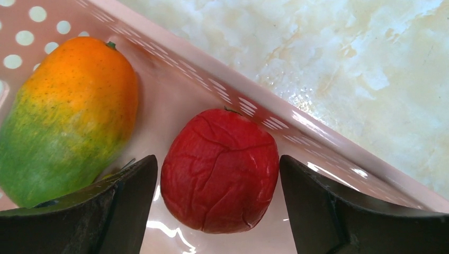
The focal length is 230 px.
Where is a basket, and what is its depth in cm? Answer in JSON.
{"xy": [47, 25], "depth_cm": 12.2}
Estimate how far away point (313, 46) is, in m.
0.157
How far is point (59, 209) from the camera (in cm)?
6.5
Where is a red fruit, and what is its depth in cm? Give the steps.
Pixel: (220, 171)
Endpoints: (194, 228), (247, 119)
Size in pixels = √((247 - 194)² + (228 - 119)²) = 121 px
True size ≈ 5.8 cm
Depth = focal length × true size / size in pixels = 230 × 5.8 / 121 = 11.0 cm
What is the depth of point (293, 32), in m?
0.158
